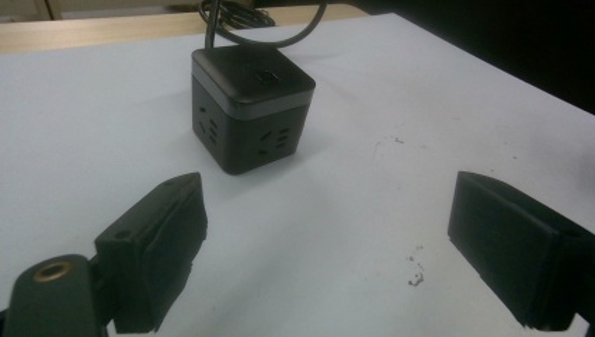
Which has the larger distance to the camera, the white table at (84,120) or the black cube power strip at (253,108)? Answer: The white table.
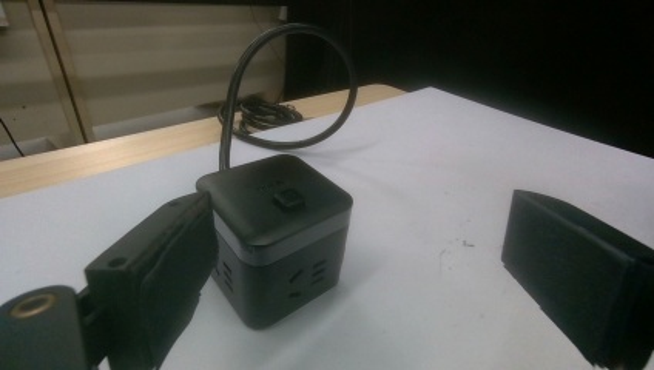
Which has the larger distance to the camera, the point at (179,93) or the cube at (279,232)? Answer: The point at (179,93).
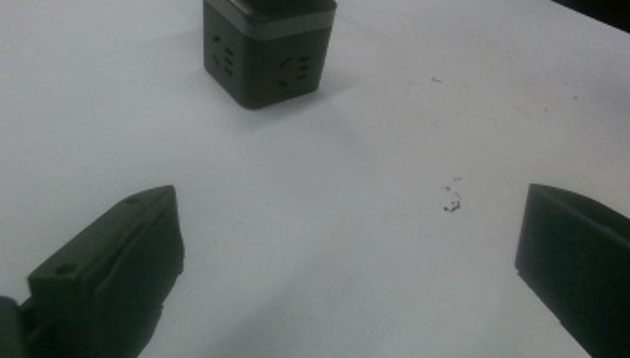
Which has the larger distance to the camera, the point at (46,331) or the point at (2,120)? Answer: The point at (2,120).
